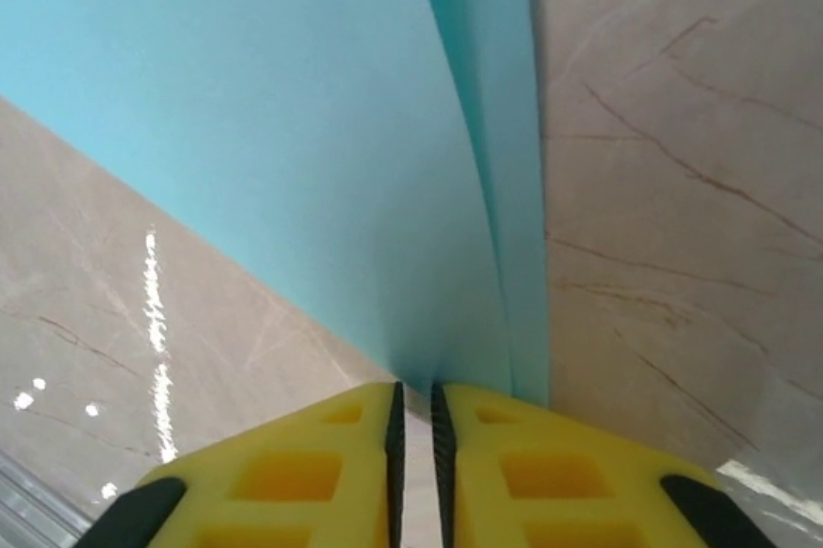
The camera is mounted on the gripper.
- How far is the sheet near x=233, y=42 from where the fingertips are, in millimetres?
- About 60 millimetres straight-line.
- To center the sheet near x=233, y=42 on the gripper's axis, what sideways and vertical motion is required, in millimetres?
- You'd move 23 millimetres left and 55 millimetres up.
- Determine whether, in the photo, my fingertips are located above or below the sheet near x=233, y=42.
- In the photo, the fingertips are below the sheet near x=233, y=42.
